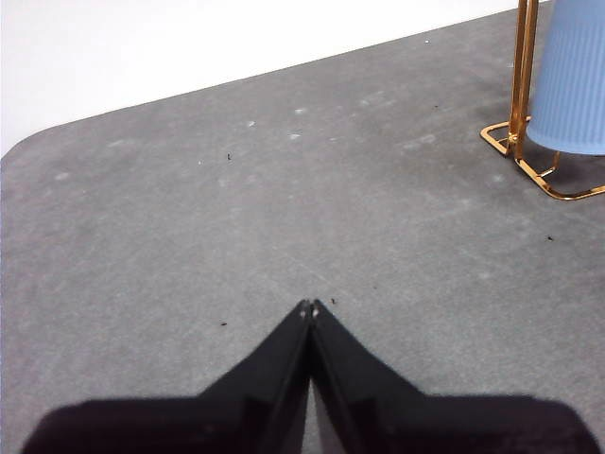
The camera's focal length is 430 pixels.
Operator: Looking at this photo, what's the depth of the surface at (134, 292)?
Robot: approximately 31.9 cm
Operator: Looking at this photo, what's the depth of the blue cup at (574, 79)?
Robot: approximately 25.7 cm
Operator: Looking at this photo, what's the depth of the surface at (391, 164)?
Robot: approximately 38.8 cm
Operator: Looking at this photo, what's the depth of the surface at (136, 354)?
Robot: approximately 27.2 cm
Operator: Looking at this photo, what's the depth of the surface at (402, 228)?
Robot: approximately 31.5 cm
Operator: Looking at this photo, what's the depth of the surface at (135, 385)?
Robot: approximately 25.3 cm
